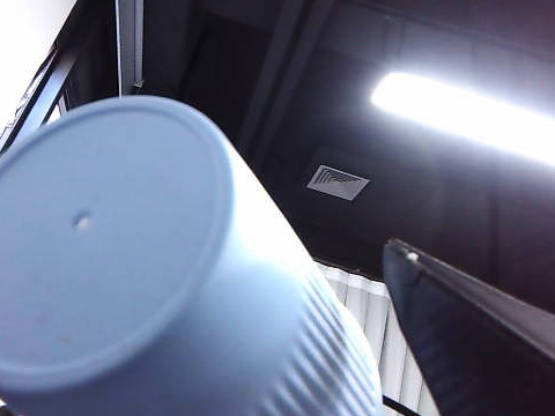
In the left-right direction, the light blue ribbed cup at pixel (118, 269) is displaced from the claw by 1.3 centimeters to the left.
